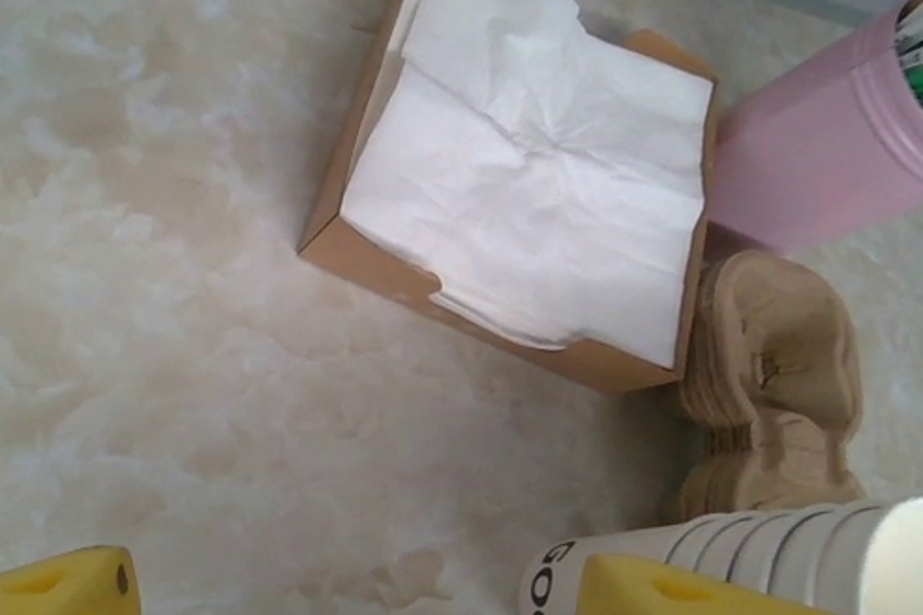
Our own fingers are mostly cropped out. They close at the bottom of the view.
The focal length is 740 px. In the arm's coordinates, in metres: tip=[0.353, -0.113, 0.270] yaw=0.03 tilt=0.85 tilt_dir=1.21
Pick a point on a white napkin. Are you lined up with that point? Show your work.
White napkin: pixel (526, 169)
Spot straight below the gripper: (125, 564)
Error right in the image: about 0.184 m
Error up in the image: about 0.204 m
Image right, in the arm's axes = (cos(yaw), sin(yaw)) = (cos(0.03), sin(0.03)) = (1.000, 0.030)
Image up, in the arm's axes = (-sin(yaw), cos(yaw)) = (-0.030, 1.000)
Move = error right * image right + error up * image up = 0.184 * (1.000, 0.030) + 0.204 * (-0.030, 1.000) = (0.178, 0.210) m
Goal = tip + move = (0.353, -0.113) + (0.178, 0.210) = (0.531, 0.097) m
Length of the move = sqrt(0.178^2 + 0.210^2) = 0.275 m
Lined up (within 0.02 m)? 0.275 >= 0.02, so no
